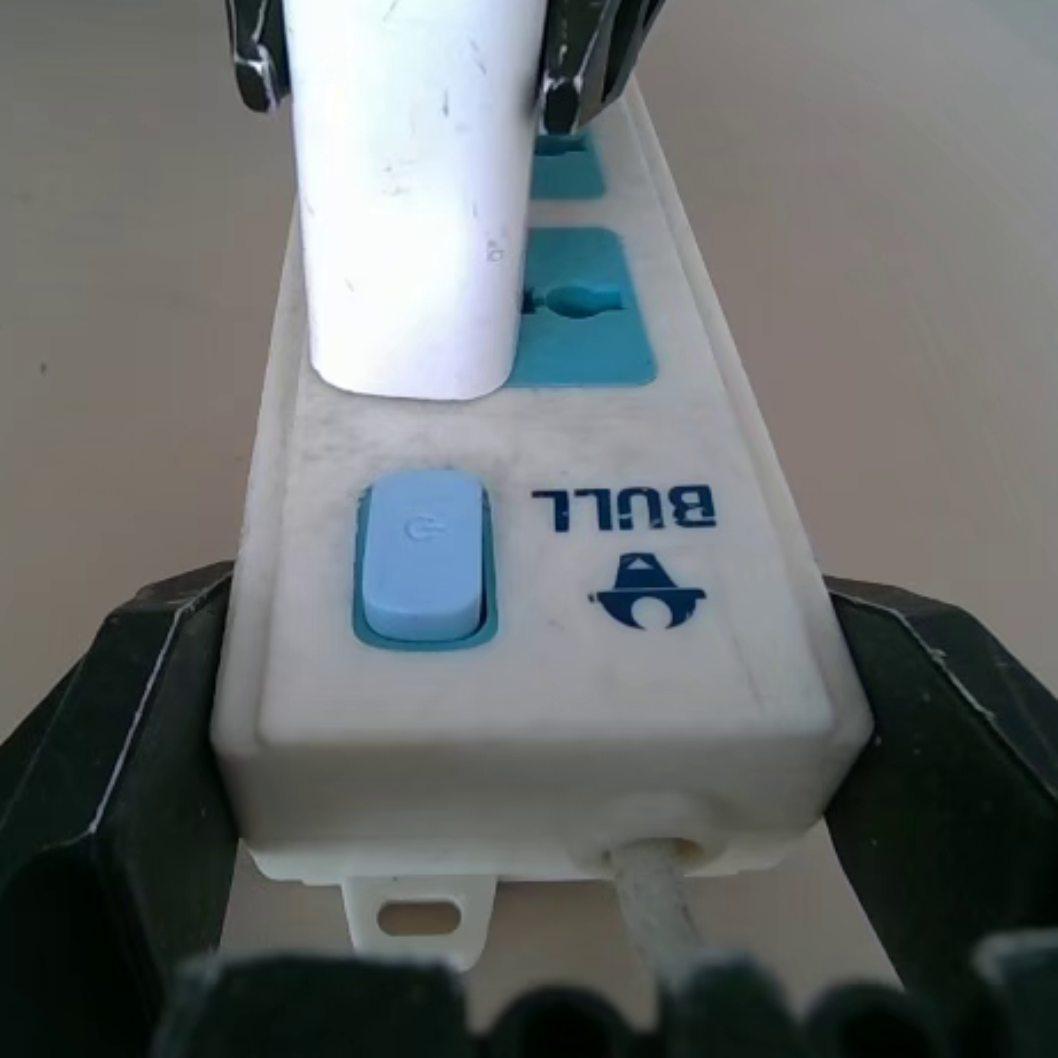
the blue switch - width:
1.2 cm.
